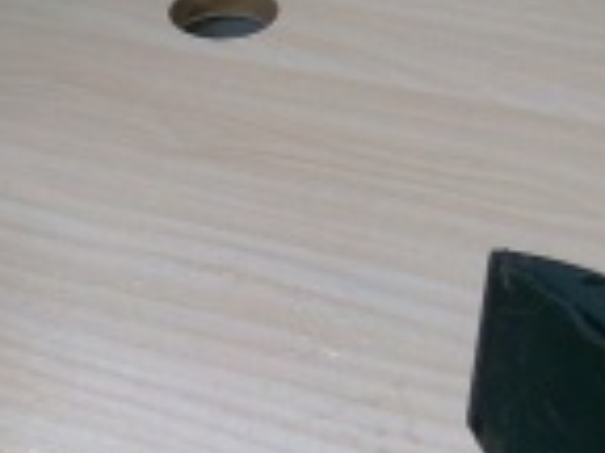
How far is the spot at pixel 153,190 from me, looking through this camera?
0.330 metres
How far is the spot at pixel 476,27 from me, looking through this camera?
0.417 metres
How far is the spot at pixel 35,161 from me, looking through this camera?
0.338 metres
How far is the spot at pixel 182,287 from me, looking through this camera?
0.296 metres
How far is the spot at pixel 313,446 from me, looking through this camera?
0.256 metres
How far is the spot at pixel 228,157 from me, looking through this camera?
0.345 metres
